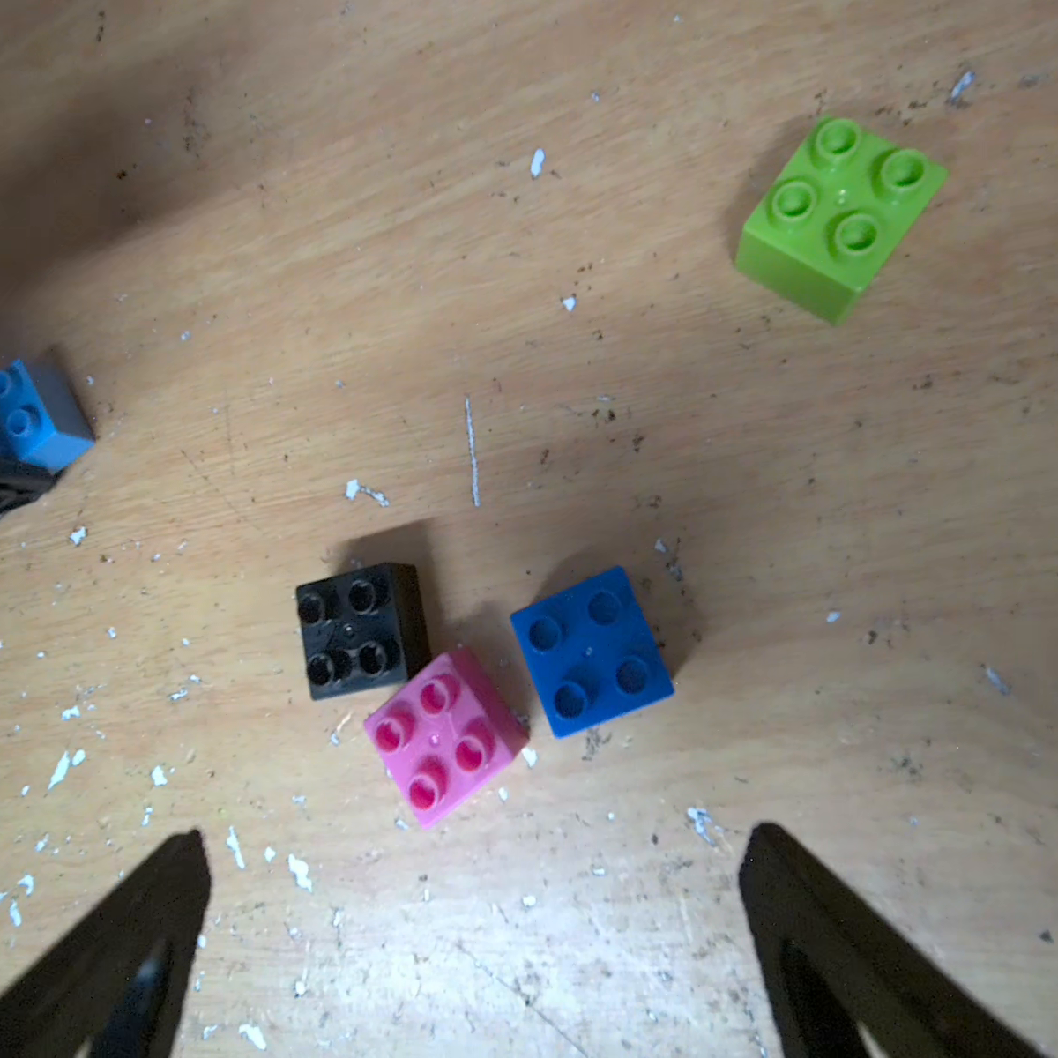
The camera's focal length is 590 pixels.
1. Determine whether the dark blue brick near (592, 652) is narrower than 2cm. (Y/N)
N
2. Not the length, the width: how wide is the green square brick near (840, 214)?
3.1cm
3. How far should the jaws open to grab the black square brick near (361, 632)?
3.5cm
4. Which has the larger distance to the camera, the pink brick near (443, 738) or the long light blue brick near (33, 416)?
the long light blue brick
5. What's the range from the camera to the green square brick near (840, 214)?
14.0cm
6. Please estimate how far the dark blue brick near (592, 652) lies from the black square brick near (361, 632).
6.4cm
